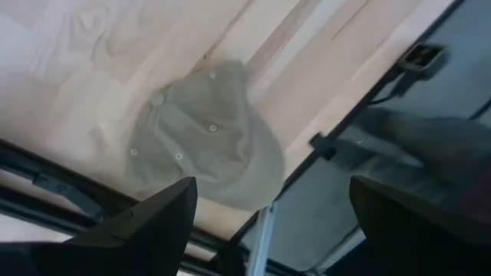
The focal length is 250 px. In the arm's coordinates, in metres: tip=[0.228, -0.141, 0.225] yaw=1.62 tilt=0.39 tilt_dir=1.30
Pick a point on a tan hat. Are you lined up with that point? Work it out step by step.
Tan hat: at (203, 139)
Going straight down, the gripper lands at: (189, 80)
Gap right in the picture ~ 0.005 m
Gap up in the picture ~ -0.063 m
Picture right, in the arm's axes = (cos(yaw), sin(yaw)) = (cos(1.62), sin(1.62)) = (-0.049, 0.999)
Picture up, in the arm's axes = (-sin(yaw), cos(yaw)) = (-0.999, -0.049)
Move = gap right * picture right + gap up * picture up = 0.005 * (-0.049, 0.999) + (-0.063) * (-0.999, -0.049) = (0.063, 0.008) m
Target = tip + move = (0.228, -0.141) + (0.063, 0.008) = (0.291, -0.133) m
Length of the move = sqrt(0.063**2 + 0.008**2) = 0.064 m
Lined up (within 0.02 m)? 0.064 >= 0.02, so no
